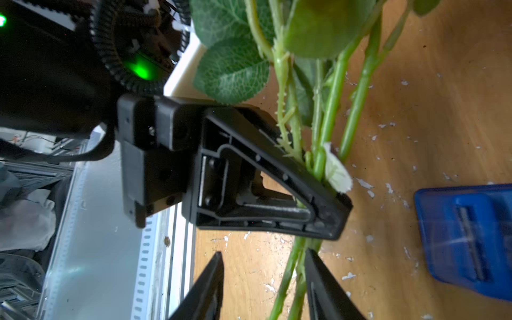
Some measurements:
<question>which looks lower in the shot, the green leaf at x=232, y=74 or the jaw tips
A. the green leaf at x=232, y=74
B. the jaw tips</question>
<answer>B.</answer>
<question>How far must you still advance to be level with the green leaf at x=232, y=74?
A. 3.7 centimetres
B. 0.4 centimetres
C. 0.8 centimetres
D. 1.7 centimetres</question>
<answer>A.</answer>
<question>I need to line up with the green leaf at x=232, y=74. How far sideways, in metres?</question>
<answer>0.014 metres left</answer>
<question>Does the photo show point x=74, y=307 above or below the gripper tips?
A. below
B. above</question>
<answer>A.</answer>
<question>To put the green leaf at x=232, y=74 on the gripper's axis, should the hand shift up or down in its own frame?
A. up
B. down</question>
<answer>A.</answer>
